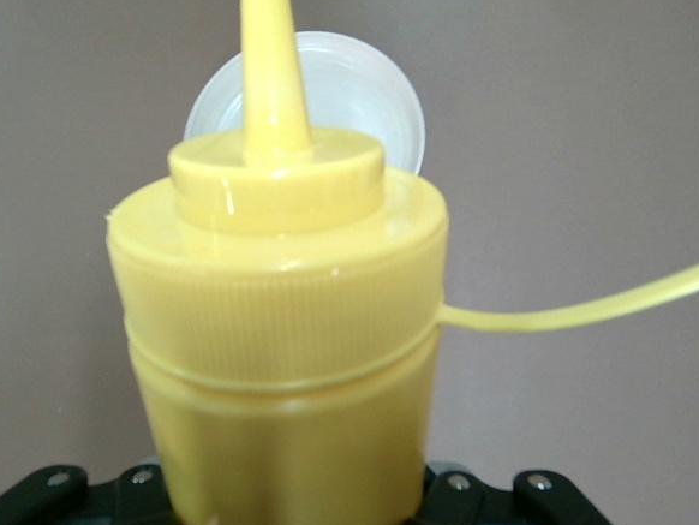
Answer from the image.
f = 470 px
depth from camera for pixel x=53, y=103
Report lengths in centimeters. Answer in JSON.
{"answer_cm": 43.4}
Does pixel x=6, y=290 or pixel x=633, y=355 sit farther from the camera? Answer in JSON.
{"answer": "pixel x=6, y=290"}
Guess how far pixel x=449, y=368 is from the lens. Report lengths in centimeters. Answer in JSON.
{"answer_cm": 35.7}
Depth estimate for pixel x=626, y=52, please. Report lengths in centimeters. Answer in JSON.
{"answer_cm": 39.3}
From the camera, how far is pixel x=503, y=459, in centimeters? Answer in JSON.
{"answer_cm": 34.1}
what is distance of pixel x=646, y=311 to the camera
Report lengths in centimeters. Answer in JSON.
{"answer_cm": 35.2}
